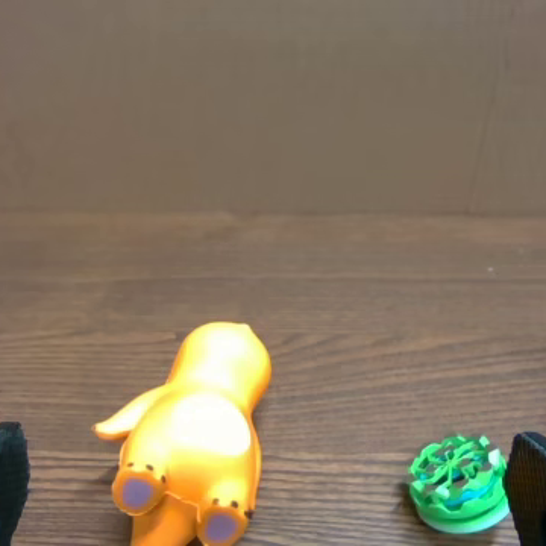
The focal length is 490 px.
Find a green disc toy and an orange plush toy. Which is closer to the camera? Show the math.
Green disc toy: pixel (458, 467), depth ≈ 24.7 cm
Orange plush toy: pixel (185, 484), depth ≈ 20.9 cm
Compare the depths: 20.9 < 24.7
Closer: orange plush toy
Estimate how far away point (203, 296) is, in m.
0.446
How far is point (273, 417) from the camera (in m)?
0.320
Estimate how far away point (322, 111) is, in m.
0.547
